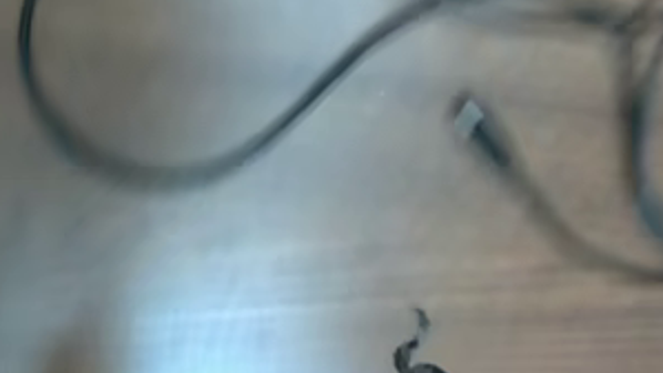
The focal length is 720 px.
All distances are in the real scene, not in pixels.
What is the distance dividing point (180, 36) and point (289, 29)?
52 millimetres

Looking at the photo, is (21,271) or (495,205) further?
(495,205)

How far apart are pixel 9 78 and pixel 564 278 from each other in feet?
1.008

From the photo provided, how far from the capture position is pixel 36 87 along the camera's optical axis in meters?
0.327

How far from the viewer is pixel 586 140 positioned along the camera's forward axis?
389mm

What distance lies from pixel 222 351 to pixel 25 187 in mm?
139

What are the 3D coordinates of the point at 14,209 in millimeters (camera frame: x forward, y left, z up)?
(345, 160, -12)

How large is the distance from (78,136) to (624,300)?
1.003 feet

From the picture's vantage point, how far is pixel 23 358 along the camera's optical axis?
0.375m

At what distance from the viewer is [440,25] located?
354 millimetres

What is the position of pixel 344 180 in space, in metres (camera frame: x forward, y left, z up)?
(0.372, -0.005, 0.003)

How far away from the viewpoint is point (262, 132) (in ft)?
1.166

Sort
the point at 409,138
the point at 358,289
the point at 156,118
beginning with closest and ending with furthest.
the point at 156,118, the point at 409,138, the point at 358,289

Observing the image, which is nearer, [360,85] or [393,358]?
[360,85]

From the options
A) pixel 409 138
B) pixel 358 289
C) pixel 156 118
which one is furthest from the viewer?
pixel 358 289

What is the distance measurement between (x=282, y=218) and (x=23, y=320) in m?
0.149

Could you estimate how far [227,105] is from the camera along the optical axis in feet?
1.140

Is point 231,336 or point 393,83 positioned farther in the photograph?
point 231,336

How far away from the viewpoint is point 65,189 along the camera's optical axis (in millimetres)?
347

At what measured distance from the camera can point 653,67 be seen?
0.381 metres

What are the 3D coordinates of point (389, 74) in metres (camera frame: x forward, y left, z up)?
(0.357, -0.027, 0.055)

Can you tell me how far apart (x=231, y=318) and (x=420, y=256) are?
0.105m

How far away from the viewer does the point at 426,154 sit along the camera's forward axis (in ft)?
1.232
